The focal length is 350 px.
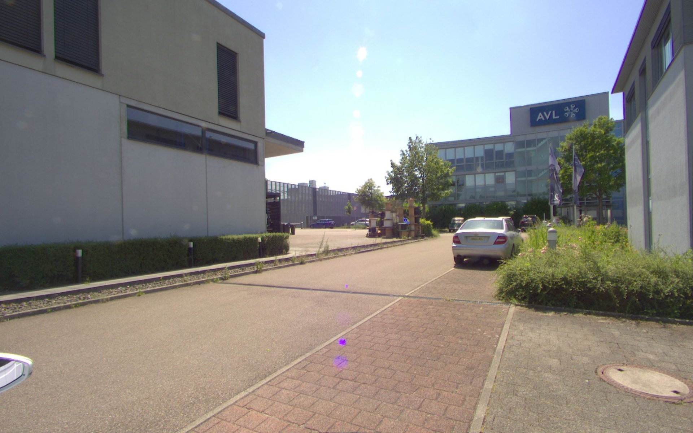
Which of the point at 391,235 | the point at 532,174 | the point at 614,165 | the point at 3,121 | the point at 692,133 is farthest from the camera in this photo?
the point at 532,174

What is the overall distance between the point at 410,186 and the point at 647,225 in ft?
73.8

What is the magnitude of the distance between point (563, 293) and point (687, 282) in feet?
5.02

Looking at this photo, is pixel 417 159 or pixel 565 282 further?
pixel 417 159

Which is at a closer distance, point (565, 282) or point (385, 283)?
point (565, 282)

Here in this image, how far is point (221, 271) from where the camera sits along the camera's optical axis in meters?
10.1

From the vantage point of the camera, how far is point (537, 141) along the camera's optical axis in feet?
142

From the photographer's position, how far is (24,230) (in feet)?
26.8

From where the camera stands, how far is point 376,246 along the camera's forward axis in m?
19.6

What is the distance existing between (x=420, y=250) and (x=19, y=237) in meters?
14.6

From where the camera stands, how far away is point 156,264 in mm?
9642

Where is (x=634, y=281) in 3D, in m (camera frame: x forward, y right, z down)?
(5.30, 4.30, 0.85)

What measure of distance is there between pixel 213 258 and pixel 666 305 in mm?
10923

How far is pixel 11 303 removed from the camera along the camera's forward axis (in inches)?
242

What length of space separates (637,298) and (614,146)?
35.1 meters

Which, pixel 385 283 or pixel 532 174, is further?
pixel 532 174

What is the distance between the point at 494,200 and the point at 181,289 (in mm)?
43446

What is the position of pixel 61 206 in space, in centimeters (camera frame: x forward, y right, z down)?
(881, -710, -40)

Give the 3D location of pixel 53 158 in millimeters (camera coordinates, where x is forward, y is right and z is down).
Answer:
(8683, -7185, -1509)

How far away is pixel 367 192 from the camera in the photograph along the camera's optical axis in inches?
1915

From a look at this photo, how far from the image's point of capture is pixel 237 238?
1218 cm

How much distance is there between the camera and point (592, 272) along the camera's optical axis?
5671mm

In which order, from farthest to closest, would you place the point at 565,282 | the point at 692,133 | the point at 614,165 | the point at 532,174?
the point at 532,174, the point at 614,165, the point at 692,133, the point at 565,282
